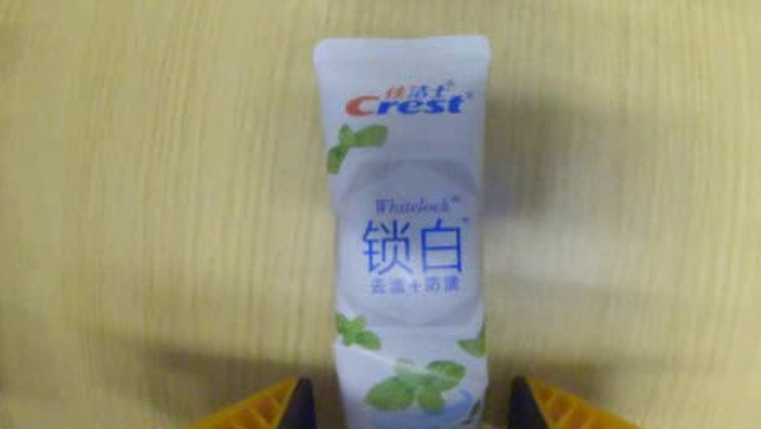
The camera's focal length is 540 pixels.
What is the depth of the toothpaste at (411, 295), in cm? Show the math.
Actual size: about 3.3 cm
Opposite edges: (333, 295), (482, 295)
Size in pixels = 482 - 333 = 149 px
Depth = focal length * actual size / size in pixels = 540 * 3.3 / 149 = 12.0 cm
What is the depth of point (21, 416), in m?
0.143
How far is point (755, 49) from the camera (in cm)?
13.3
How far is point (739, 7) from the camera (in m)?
0.133
